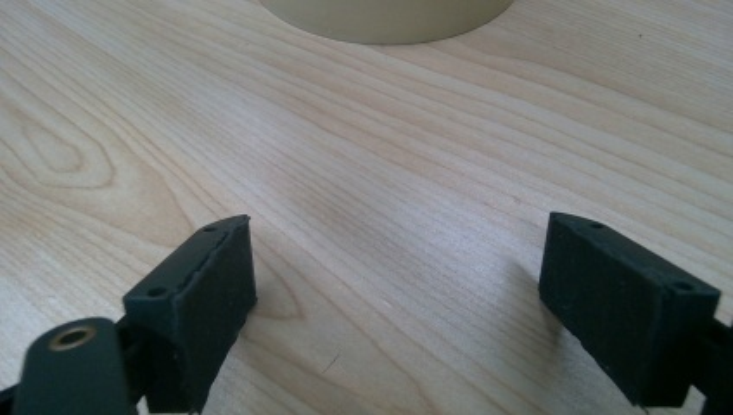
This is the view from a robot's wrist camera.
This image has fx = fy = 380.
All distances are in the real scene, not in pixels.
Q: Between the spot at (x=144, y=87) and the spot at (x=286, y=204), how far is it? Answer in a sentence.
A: The distance of the spot at (x=286, y=204) from the spot at (x=144, y=87) is about 7.7 cm.
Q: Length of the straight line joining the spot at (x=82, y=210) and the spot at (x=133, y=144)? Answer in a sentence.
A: The estimated distance from the spot at (x=133, y=144) to the spot at (x=82, y=210) is 2.7 cm.
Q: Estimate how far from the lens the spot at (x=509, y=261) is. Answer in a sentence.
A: In camera coordinates, the spot at (x=509, y=261) has a depth of 10.5 cm.
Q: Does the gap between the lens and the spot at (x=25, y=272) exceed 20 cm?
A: no
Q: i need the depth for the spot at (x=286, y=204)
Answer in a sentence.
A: The spot at (x=286, y=204) appears at a camera distance of 11.4 cm.
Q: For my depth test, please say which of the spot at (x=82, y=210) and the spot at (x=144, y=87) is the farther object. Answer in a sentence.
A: Given the spot at (x=82, y=210) and the spot at (x=144, y=87), the farther one from the lens is the spot at (x=144, y=87).
